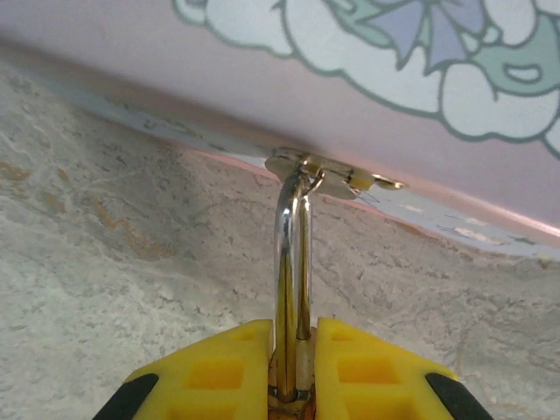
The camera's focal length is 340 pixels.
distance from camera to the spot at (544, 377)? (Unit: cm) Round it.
13 cm.
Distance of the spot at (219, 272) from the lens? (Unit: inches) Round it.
5 in.
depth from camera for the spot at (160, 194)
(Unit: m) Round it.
0.12 m.
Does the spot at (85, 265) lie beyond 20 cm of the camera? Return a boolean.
False
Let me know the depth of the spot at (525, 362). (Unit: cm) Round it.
13 cm.
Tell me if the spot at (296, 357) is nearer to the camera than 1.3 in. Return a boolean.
False
